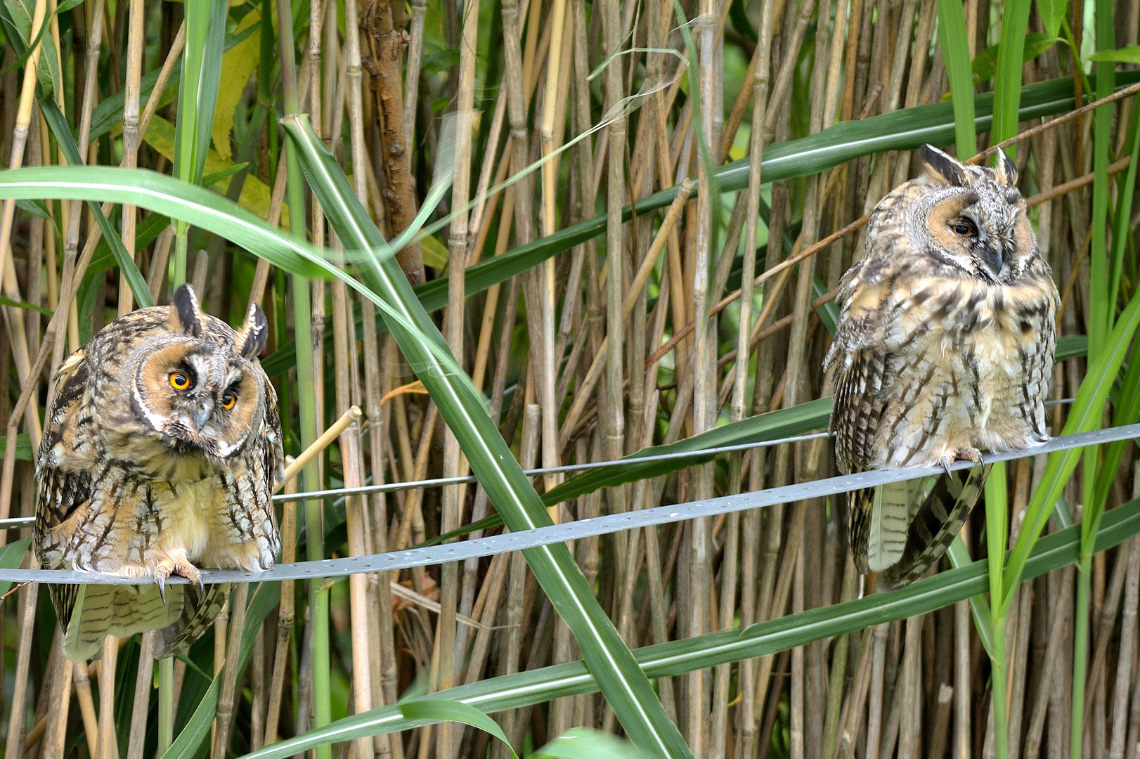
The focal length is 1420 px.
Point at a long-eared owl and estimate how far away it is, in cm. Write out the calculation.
Position in the image: (937, 355)
Endpoints: (892, 587), (975, 166)
Size in pixels = sqrt((975 - 892)^2 + (587 - 166)^2) = 429 px
Physical size ≈ 32.0 cm
Depth = focal length * physical size / size in pixels = 1420 * 32.0 / 429 = 105.9 cm
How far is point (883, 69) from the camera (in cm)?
110.5
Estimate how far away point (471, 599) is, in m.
1.116
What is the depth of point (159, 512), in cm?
99.1
